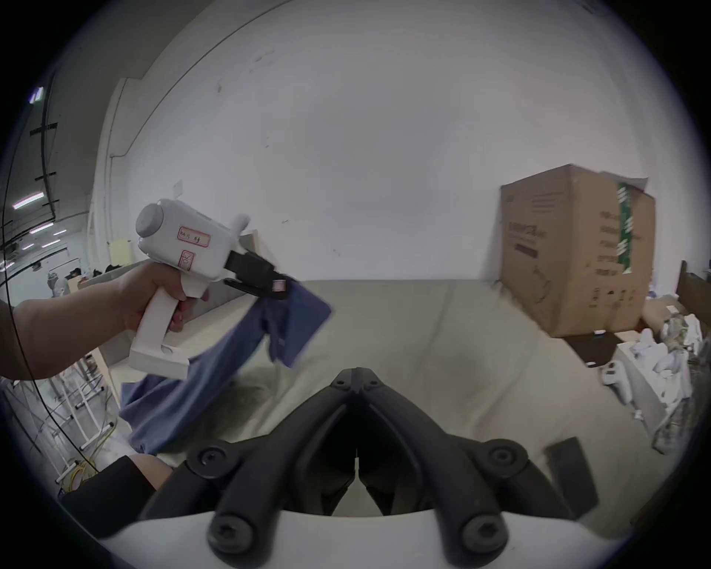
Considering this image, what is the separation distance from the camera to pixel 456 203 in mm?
936

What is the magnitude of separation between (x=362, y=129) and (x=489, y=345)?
3.793ft

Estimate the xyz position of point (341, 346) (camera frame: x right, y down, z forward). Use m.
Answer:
(-0.040, 0.172, 0.574)

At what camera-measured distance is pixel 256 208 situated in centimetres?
128.3

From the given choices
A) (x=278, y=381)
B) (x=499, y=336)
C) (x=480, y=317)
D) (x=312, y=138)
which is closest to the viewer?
(x=278, y=381)

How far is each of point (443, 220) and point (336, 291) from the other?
0.66 meters

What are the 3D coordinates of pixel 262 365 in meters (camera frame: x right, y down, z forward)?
(-0.251, 0.217, 0.506)

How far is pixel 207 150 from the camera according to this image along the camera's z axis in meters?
1.25

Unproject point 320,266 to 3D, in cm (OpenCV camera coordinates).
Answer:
(-21.6, -11.0, 127.3)

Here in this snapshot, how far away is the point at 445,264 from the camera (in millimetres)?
1046

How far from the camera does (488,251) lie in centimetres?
95.3

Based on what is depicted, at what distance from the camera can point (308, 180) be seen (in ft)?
3.69

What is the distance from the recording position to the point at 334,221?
1160mm

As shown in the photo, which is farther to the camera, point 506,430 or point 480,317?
point 480,317

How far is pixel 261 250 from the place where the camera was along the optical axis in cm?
137.0

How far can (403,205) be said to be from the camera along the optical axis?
102.0 centimetres

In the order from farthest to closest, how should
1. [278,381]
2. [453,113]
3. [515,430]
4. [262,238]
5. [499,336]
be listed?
[262,238] → [453,113] → [499,336] → [278,381] → [515,430]

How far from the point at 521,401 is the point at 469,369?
0.15 metres

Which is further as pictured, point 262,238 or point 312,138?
point 262,238

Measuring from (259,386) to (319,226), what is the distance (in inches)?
38.09

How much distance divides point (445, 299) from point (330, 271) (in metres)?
0.70

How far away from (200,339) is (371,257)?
925 mm

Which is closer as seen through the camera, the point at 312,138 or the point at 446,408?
the point at 446,408
